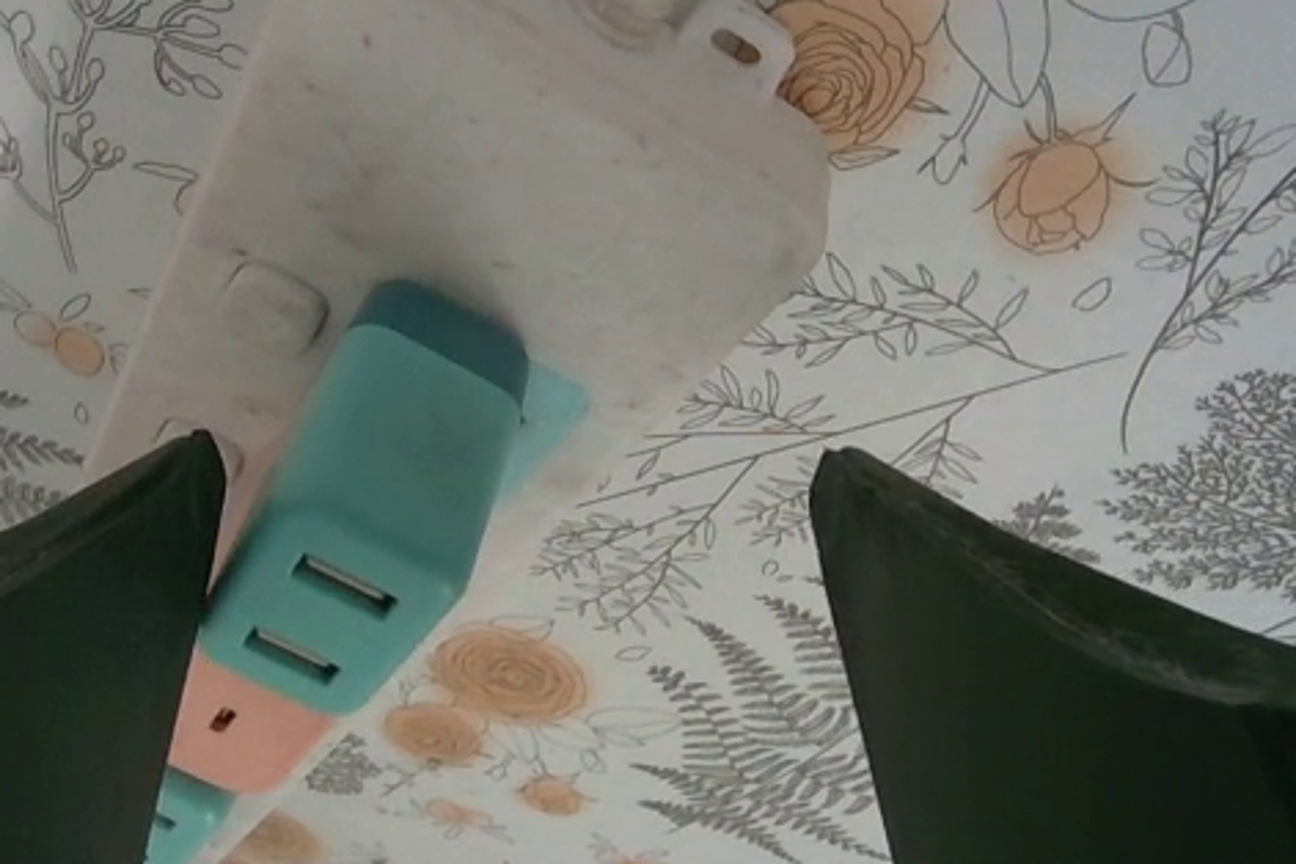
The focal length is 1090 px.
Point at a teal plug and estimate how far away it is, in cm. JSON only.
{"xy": [353, 559], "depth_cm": 12.7}
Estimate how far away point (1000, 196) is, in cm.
16.3
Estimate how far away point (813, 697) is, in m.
0.25
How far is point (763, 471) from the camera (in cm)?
20.8
